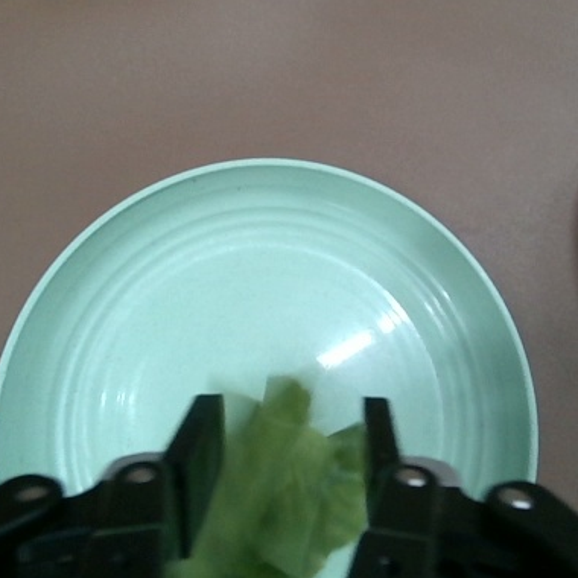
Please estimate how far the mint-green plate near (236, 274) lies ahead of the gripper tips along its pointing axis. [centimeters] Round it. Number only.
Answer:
8
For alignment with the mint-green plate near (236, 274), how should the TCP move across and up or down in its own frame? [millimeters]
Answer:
left: 27; up: 35
